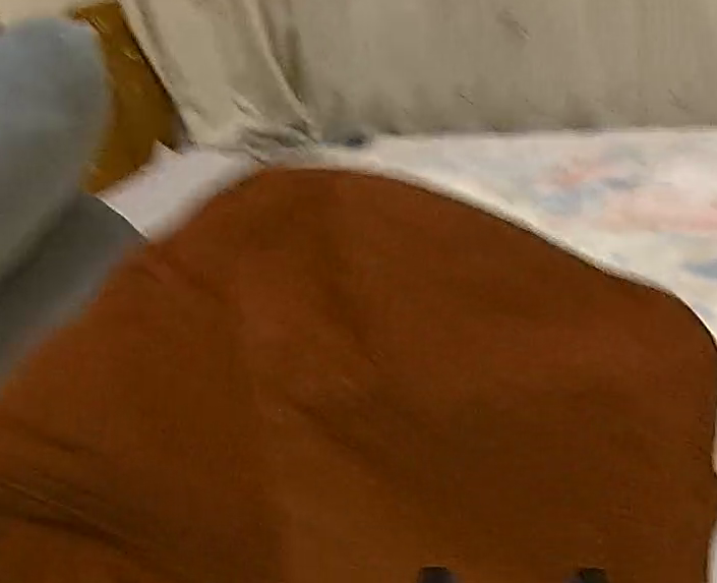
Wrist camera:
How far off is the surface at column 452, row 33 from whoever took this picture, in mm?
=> 1153
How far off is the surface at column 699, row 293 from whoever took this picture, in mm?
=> 544
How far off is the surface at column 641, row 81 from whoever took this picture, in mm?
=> 1033
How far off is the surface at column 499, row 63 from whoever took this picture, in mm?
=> 1146
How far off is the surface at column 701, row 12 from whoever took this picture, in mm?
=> 913
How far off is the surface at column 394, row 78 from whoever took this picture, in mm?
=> 1259
